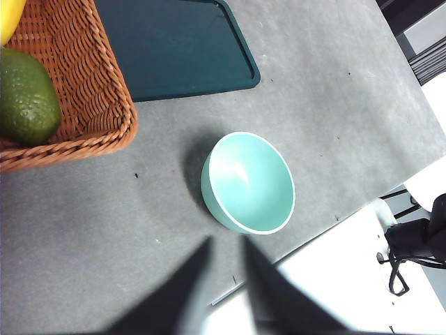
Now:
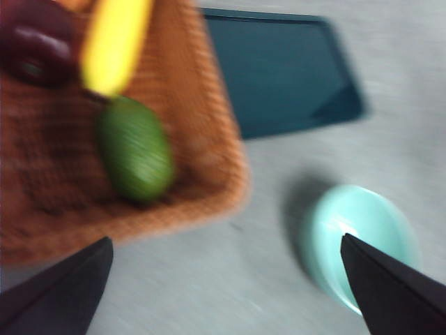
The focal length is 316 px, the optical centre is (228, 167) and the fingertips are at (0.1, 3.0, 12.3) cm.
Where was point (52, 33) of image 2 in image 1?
out of view
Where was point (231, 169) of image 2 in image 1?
[122, 113]
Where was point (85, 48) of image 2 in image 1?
out of view
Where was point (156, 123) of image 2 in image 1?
[42, 70]
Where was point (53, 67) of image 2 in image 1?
out of view
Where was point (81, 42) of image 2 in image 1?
out of view
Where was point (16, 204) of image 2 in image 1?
out of view
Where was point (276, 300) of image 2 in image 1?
[177, 234]
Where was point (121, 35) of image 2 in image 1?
out of view
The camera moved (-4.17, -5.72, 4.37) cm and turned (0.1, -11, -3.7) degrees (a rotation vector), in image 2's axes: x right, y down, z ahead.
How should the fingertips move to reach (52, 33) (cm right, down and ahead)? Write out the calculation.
In image 1: out of view, so can't triangulate
Depth ~ 23.4 cm
Right of the camera = (x - centre x) * depth / focal length = (52 - 228) * 23.4 / 316 = -13.0 cm
Down from the camera = (y - centre y) * depth / focal length = (33 - 167) * 23.4 / 316 = -9.9 cm
Offset = (right, down, depth) - fingertips = (-13.0, -9.9, 23.4) - (0.1, 3.0, 12.3) = (-13.1, -12.9, 11.1) cm
Between the fingers? no
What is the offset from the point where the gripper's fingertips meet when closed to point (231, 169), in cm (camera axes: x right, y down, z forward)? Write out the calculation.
In image 1: (122, 113)
Lens distortion: small
Without the rotation = (122, 113) rotated by (-0.1, 11, 3.7) degrees = (190, 111)
Parallax in y = 111 - 169 = -58 px
Pixels from centre = 111 - 167 = -56 px
Depth = (focal length * move down - pixels from centre * move ahead) / parallax = (316 * (-5.72) - (-56) * 4.37) / (-58) = (-1807.52 - (-244.72)) / (-58) = -1562.8 / (-58) = 26.9 cm
Right of the camera = (x - centre x) * depth / focal length = (231 - 228) * 26.9 / 316 = 0.3 cm
Down from the camera = (y - centre y) * depth / focal length = (169 - 167) * 26.9 / 316 = 0.2 cm
Offset = (right, down, depth) - fingertips = (0.3, 0.2, 26.9) - (0.1, 3.0, 12.3) = (0.2, -2.8, 14.6) cm
Between the fingers? no
